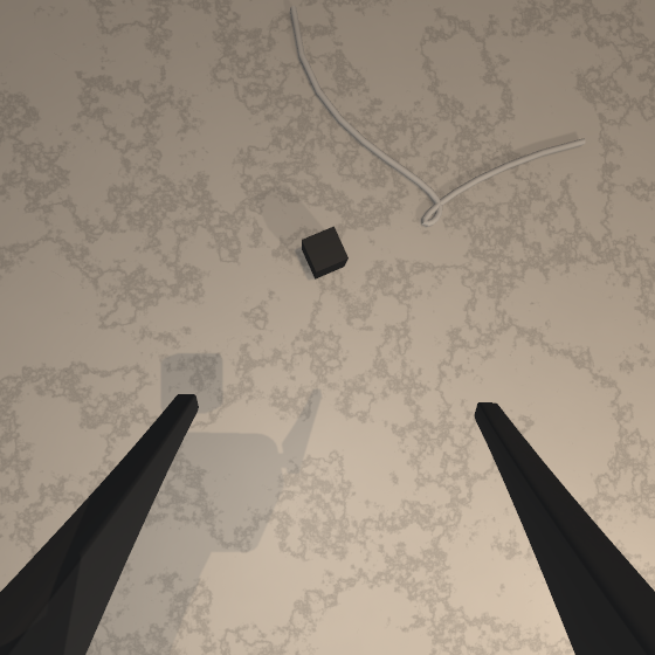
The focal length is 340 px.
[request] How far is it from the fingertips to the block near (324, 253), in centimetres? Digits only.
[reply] 21.2
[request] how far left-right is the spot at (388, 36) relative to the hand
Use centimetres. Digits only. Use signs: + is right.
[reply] 5.1
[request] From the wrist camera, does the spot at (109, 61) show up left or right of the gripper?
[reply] left
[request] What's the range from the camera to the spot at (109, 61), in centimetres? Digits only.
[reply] 33.4
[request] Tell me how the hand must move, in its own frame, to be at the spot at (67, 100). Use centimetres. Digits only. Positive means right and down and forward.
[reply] [-26.8, -12.1, 29.8]
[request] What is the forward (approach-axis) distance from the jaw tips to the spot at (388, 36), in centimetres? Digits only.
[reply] 37.2
